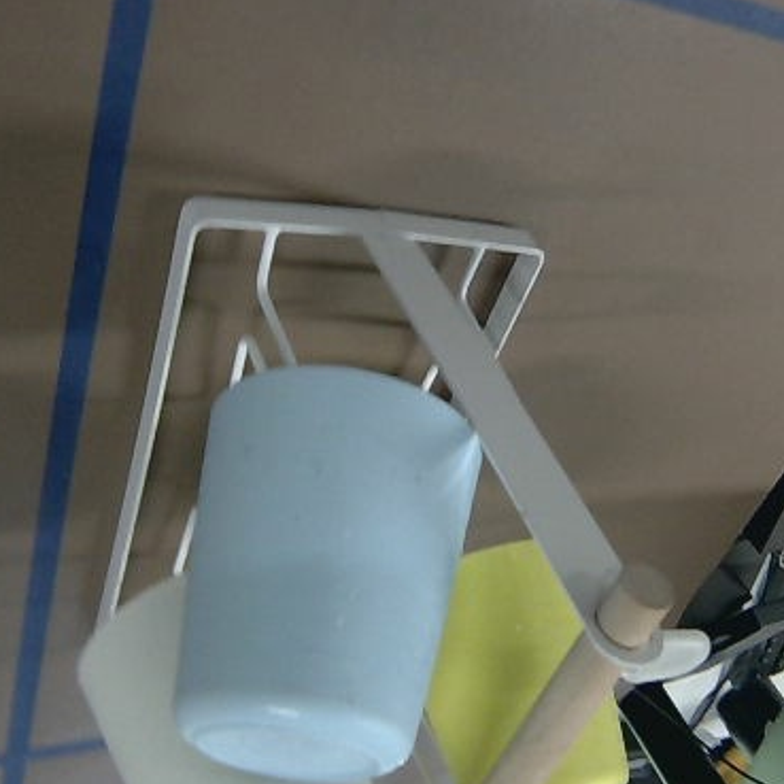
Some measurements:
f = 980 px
[request] Please tell me the depth of the pale blue plastic cup as seen from the camera. [cm] Roughly is fine.
[reply] 24
[request] How wide is the pale blue plastic cup, for grasping purposes? [cm] Roughly is fine.
[reply] 6
[request] How long is the pale blue plastic cup in actual size? [cm] Roughly is fine.
[reply] 10
[request] How far is the light wooden dowel @ (x=634, y=606) from me, looking through this camera? [cm] Roughly is fine.
[reply] 22
